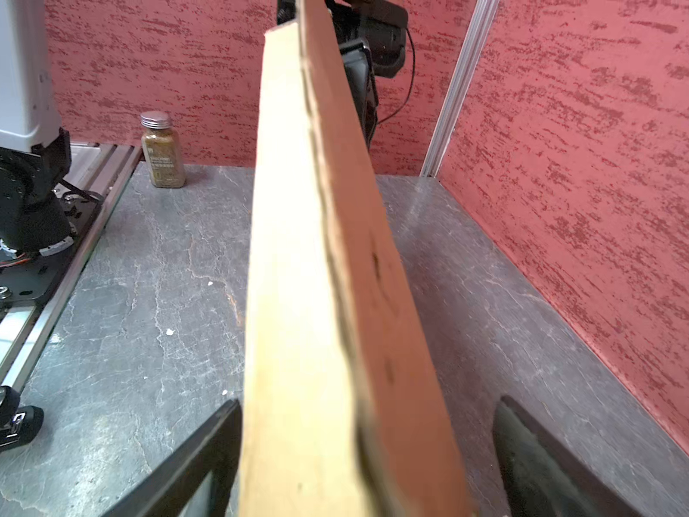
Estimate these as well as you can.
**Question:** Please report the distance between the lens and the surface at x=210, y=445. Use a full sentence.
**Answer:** The photo places the surface at x=210, y=445 at a depth of 8.1 centimetres.

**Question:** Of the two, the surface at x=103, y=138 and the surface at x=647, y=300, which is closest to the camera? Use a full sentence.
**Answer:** Of the surface at x=103, y=138 and the surface at x=647, y=300, the one in front from the camera's view is the surface at x=647, y=300.

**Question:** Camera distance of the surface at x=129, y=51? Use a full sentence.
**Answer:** The distance from the camera to the surface at x=129, y=51 is 54.9 centimetres.

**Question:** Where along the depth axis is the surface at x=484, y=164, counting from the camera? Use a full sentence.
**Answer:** The depth of the surface at x=484, y=164 is 67.1 centimetres.

